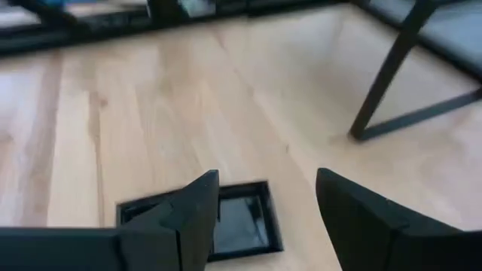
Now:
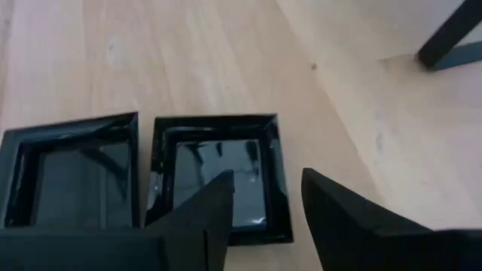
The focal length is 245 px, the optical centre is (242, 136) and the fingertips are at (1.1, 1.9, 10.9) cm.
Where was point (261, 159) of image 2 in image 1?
[263, 213]
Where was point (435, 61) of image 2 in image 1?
[359, 136]
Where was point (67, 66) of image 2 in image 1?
[136, 160]
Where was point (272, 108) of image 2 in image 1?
[264, 176]
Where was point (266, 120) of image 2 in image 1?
[262, 184]
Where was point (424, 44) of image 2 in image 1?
[352, 125]
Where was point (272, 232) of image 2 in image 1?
[271, 248]
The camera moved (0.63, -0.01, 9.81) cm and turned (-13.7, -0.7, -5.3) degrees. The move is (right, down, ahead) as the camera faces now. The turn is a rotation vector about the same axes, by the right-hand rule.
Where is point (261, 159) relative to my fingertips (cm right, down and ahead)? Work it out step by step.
Match in image 1: (263, 213)
Lens distortion: small, but the point shifts too little to triangulate reliably
Estimated depth ~ 12.4 cm
Right of the camera = (x - centre x) * depth / focal length = (261 - 242) * 12.4 / 245 = 1.0 cm
Down from the camera = (y - centre y) * depth / focal length = (159 - 136) * 12.4 / 245 = 1.2 cm
Offset = (right, down, depth) - fingertips = (1.0, 1.2, 12.4) - (1.1, 1.9, 10.9) = (-0.1, -0.7, 1.5) cm
Between the fingers? no
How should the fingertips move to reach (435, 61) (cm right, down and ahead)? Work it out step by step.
Match in image 1: (359, 136)
Lens distortion: small
Corrected for the turn = (359, 136) rotated by (13.7, 0.7, 5.3) degrees = (368, 88)
Parallax in x = 368 - 435 = -67 px
Pixels from centre = 368 - 242 = 126 px
Depth = (focal length * move right - pixels from centre * move ahead) / parallax = (245 * 0.63 - 126 * 9.81) / (-67) = (154.35 - 1236.06) / (-67) = -1081.71 / (-67) = 16.1 cm
Right of the camera ~ 12.9 cm
Down from the camera ~ -5.0 cm
Offset = (right, down, depth) - fingertips = (12.9, -5.0, 16.1) - (1.1, 1.9, 10.9) = (11.8, -6.9, 5.2) cm
Between the fingers? no
